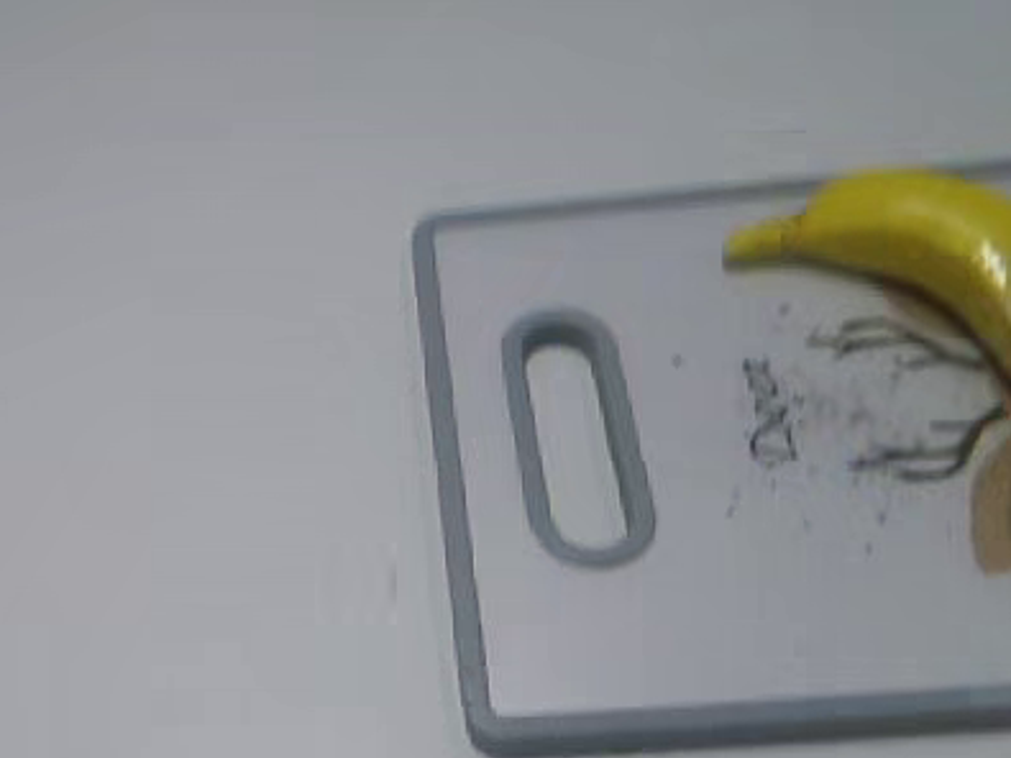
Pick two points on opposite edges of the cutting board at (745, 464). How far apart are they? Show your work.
True span ≈ 17.9 cm
Edge pixels: (439, 484), (996, 449)
Span in the image = √((996 − 439)² + (484 − 449)²) = 558 px
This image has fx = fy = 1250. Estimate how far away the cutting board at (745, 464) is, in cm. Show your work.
Depth = focal length × true span / span in the image = 1250 × 17.9 / 558 = 40.1 cm
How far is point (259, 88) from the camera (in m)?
0.561
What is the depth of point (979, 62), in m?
0.529
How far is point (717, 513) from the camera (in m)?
0.404
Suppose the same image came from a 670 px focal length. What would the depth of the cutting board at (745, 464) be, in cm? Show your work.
Depth = focal length × true span / span in the image = 670 × 17.9 / 558 = 21.5 cm
